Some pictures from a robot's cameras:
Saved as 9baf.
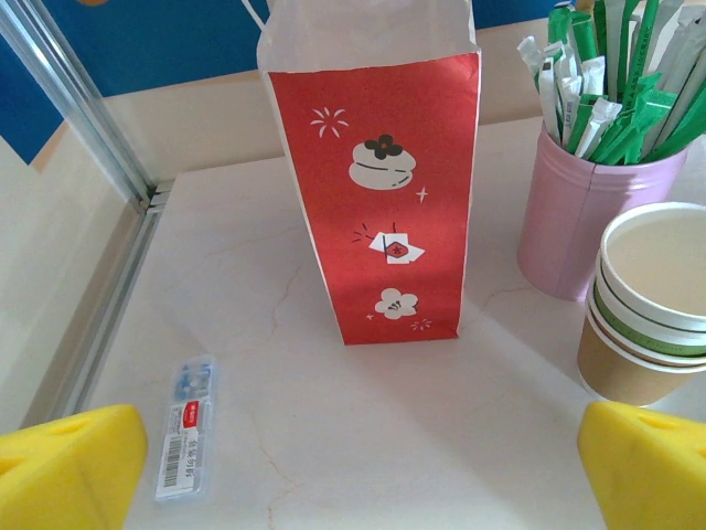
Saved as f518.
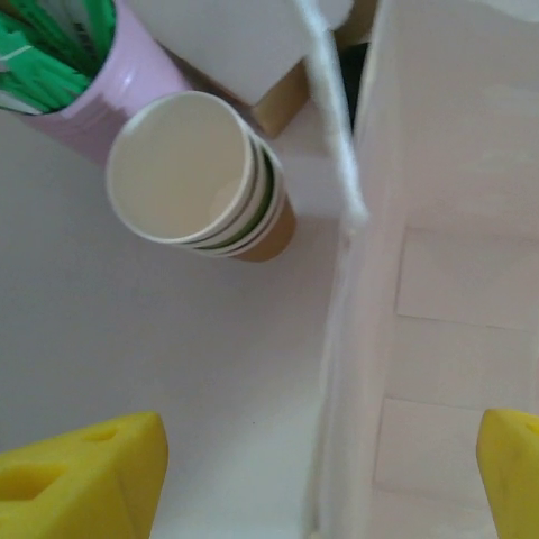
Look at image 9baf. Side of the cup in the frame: right.
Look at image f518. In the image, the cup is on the left.
